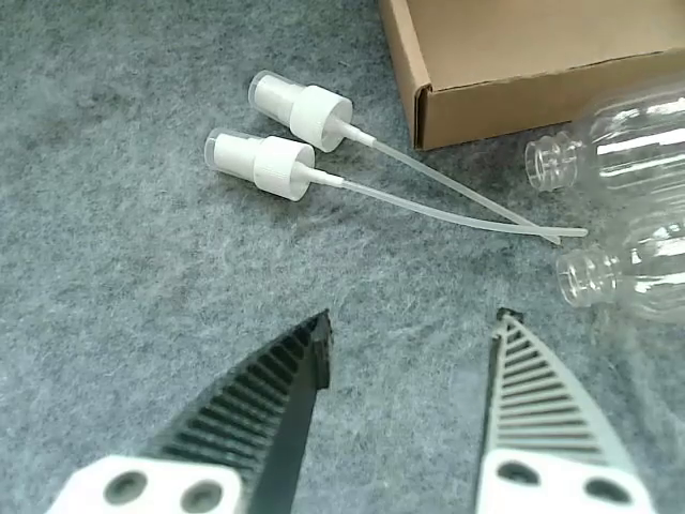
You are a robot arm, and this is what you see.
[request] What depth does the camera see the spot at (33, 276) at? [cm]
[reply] 20.5 cm
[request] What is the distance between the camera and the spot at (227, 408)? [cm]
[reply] 9.8 cm
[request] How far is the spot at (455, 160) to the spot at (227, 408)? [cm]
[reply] 14.1 cm
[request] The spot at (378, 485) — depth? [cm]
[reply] 16.5 cm
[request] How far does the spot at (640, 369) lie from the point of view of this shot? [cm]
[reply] 16.6 cm
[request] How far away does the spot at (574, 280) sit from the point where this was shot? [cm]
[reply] 17.8 cm
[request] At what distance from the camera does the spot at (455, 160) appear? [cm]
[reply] 19.8 cm
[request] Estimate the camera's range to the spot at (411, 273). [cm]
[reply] 18.6 cm
